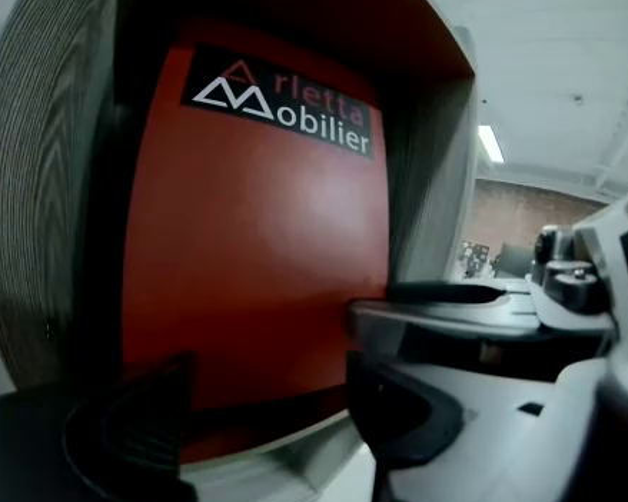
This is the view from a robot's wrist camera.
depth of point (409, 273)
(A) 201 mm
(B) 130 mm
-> (A)
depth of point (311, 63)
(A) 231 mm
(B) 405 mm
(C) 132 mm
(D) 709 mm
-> (C)
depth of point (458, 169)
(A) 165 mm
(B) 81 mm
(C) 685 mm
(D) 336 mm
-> (A)
